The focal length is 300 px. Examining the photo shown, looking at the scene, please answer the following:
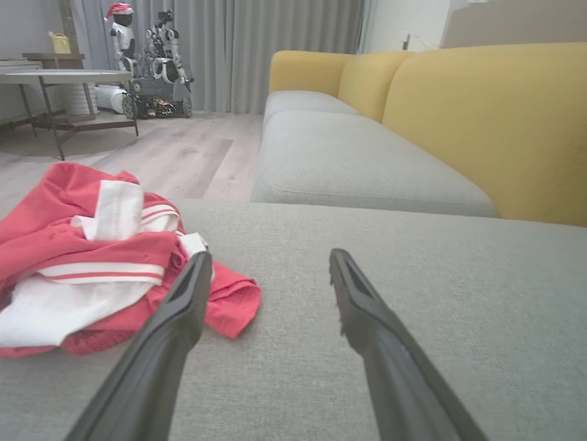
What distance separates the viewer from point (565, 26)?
0.966 m

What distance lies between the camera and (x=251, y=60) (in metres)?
3.415

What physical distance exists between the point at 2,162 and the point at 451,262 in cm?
224.4

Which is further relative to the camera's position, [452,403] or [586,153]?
[586,153]

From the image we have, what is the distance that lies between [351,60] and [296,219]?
2.420 metres

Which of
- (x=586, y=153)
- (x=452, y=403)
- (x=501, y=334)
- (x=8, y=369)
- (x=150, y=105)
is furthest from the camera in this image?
(x=150, y=105)

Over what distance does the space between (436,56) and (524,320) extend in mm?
1218

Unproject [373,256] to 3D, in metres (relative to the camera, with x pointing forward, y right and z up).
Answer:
(0.357, 0.093, -0.042)

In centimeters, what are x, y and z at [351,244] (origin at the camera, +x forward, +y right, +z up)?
(37.6, 7.2, -2.9)

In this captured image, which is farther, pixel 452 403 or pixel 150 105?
pixel 150 105

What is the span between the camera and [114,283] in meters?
0.219

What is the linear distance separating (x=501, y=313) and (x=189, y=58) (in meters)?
3.859

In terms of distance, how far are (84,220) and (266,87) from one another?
144.05 inches

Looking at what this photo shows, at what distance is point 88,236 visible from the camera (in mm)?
225

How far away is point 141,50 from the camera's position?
3.126 m

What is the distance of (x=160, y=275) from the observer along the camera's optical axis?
0.235 meters

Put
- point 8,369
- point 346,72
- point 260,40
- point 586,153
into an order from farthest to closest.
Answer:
point 260,40 → point 346,72 → point 586,153 → point 8,369

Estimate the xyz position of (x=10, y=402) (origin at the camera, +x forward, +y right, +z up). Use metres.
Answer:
(0.177, -0.195, -0.125)

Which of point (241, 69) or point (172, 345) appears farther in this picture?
point (241, 69)

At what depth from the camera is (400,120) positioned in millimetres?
1376

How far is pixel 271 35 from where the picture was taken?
130.59 inches

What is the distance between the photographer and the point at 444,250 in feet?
1.250

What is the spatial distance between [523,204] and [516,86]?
0.289 m
